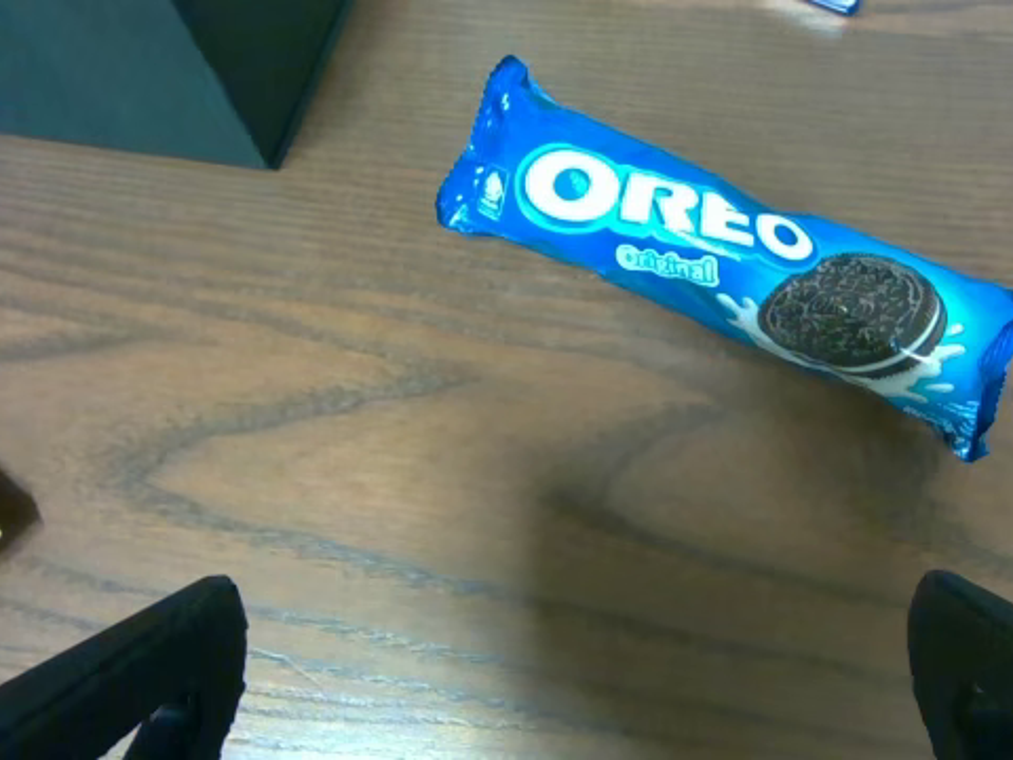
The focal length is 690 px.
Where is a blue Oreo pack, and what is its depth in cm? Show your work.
Position in the image: (817, 294)
Edges: (472, 127), (1007, 364)
Apparent span = √((1007 - 472)² + (364 - 127)²) = 585 px
Physical span ≈ 17.0 cm
Depth = focal length · physical span / apparent span = 690 · 17.0 / 585 = 20.1 cm
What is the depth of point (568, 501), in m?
0.21
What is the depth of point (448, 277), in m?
0.24
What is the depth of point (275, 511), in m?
0.20
